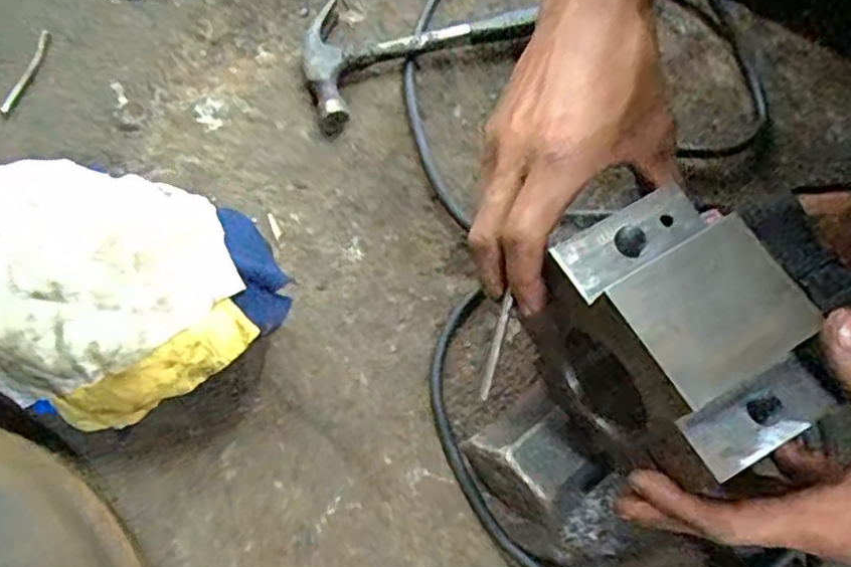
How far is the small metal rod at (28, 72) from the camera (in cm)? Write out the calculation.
Endpoints: (50, 32), (2, 118)
Actual span ≈ 7.6 cm
Span in the image = sqrt((50 - 2)^2 + (118 - 32)^2) = 98 px
Focal length ≈ 680 px
Depth = focal length * actual span / span in the image = 680 * 7.6 / 98 = 52.7 cm
